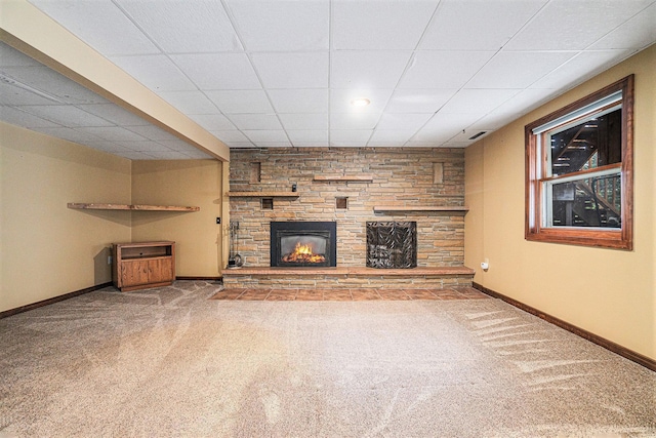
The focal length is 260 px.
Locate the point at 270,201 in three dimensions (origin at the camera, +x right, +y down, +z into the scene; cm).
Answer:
(-105, -32, 480)

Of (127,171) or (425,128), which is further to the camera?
(127,171)

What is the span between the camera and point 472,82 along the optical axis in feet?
8.13

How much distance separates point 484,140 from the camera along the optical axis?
4152mm

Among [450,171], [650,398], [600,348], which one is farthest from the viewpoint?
[450,171]

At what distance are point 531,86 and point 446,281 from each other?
2958 millimetres

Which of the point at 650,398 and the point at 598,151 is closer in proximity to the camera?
the point at 650,398

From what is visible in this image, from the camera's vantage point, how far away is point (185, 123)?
330cm

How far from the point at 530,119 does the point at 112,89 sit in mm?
4321

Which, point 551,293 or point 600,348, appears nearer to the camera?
point 600,348

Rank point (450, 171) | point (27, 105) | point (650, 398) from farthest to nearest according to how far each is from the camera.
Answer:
1. point (450, 171)
2. point (27, 105)
3. point (650, 398)

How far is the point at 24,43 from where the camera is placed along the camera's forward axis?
5.21ft

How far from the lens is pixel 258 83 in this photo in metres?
2.49

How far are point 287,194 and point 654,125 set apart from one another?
4125mm

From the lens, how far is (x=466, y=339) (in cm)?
248

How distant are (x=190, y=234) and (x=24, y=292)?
2.14m

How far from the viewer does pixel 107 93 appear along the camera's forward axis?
2.19 m

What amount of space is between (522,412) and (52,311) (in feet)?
16.0

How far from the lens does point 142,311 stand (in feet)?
10.7

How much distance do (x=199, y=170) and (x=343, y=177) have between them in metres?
2.71

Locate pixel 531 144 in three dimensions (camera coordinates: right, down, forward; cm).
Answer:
(245, -90, 319)

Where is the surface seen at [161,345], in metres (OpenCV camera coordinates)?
(-1.48, 1.12, 2.36)

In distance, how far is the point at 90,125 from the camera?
10.9 feet
